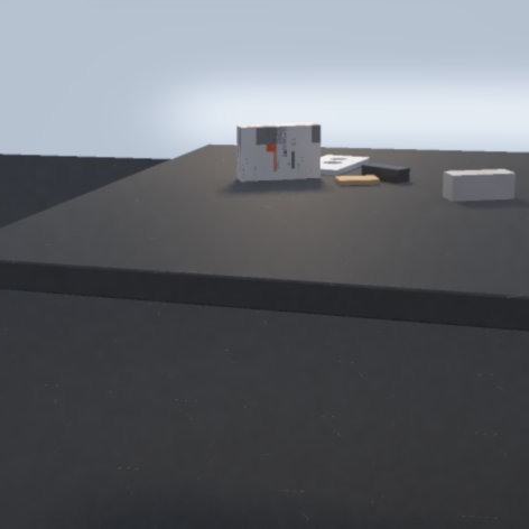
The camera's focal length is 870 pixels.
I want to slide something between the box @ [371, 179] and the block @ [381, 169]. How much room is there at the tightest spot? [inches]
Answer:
0.2 inches
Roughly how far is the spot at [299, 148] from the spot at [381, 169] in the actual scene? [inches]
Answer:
4.8 inches
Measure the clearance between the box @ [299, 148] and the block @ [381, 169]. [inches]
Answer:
2.4 inches
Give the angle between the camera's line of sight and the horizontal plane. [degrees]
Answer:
15 deg
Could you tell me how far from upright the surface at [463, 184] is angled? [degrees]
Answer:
0 deg
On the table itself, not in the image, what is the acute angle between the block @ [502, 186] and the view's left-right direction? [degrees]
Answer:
9 deg
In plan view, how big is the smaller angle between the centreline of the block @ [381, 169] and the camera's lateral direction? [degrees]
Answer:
47 deg
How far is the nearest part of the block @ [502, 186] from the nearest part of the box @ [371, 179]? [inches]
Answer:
4.5 inches
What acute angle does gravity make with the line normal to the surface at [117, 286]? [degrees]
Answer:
90 deg
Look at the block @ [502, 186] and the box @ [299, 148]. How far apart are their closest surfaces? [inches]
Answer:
8.4 inches
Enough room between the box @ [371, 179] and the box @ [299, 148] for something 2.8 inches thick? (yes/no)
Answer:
no
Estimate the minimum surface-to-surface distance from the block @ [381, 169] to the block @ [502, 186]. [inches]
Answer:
4.3 inches
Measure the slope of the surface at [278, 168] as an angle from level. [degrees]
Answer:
90 deg
